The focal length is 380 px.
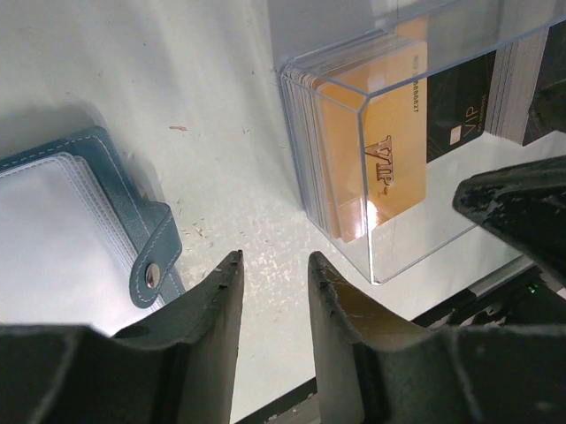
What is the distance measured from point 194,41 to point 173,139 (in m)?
0.040

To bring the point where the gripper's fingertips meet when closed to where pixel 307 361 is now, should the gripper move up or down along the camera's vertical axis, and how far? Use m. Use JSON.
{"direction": "down", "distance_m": 0.101}

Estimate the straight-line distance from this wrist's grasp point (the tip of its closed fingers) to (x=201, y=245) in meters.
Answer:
0.062

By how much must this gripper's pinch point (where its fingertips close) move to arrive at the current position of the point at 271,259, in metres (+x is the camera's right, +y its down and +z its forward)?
(-0.004, 0.009, 0.077)

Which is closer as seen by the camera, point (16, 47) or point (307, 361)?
point (16, 47)

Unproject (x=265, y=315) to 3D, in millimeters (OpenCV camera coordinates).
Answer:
(-11, 68, 250)

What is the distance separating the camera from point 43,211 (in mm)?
138

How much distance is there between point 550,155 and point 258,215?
0.268 metres

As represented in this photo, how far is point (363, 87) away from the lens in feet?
0.504

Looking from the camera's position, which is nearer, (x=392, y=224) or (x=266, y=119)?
(x=266, y=119)

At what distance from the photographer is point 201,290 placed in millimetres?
103

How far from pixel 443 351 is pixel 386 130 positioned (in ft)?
0.490

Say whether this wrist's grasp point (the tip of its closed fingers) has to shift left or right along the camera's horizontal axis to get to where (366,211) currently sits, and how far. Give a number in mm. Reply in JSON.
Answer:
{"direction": "right", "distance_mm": 44}

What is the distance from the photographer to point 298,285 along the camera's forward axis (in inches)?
9.83

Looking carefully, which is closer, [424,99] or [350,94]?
[350,94]

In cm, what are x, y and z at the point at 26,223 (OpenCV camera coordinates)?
(-9.4, 0.4, 13.7)

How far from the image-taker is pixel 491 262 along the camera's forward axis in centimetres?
37.2

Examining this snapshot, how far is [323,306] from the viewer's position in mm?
95

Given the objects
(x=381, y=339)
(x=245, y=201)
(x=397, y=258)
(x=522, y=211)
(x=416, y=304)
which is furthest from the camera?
(x=416, y=304)

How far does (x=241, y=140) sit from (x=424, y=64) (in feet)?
0.287

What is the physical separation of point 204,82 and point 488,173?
112mm

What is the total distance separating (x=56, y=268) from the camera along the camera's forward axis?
151mm

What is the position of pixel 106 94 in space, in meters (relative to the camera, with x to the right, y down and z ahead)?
(-0.066, -0.044, 0.142)

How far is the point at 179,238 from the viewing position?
0.172 meters

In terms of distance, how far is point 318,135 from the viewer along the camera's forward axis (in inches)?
6.38

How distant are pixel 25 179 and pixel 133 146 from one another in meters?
0.041

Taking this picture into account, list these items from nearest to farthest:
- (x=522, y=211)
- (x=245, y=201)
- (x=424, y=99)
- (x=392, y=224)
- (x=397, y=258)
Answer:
(x=522, y=211) < (x=424, y=99) < (x=245, y=201) < (x=392, y=224) < (x=397, y=258)
